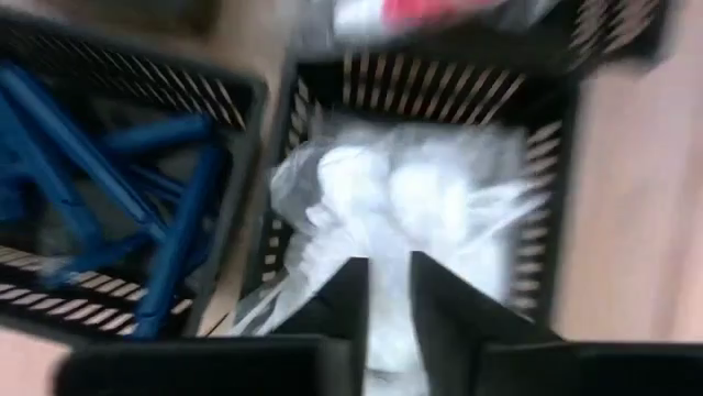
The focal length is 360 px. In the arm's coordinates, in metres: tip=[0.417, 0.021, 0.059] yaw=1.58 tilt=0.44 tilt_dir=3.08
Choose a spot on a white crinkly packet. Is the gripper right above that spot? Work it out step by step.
White crinkly packet: pixel (383, 279)
Where the gripper would land: (386, 263)
Offset right in the image ≈ -0.001 m
Offset up in the image ≈ -0.005 m
Image right, in the arm's axes = (cos(yaw), sin(yaw)) = (cos(1.58), sin(1.58)) = (-0.009, 1.000)
Image up, in the arm's axes = (-sin(yaw), cos(yaw)) = (-1.000, -0.009)
Move = offset right × image right + offset up × image up = -0.001 × (-0.009, 1.000) + (-0.005) × (-1.000, -0.009) = (0.005, -0.001) m
Goal = tip + move = (0.417, 0.021) + (0.005, -0.001) = (0.422, 0.020) m
Distance to move = √(0.005² + (-0.001)²) = 0.005 m
Lined up (within 0.02 m)? 0.005 < 0.02, so yes
